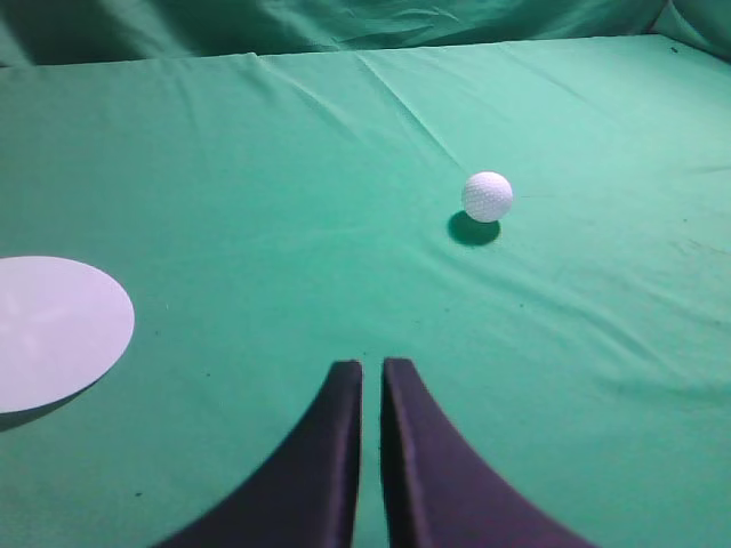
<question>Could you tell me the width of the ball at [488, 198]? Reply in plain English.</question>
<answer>Around 3.9 centimeters, I'd say.</answer>
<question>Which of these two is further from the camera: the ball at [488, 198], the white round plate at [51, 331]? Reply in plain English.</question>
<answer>The ball is deeper.</answer>
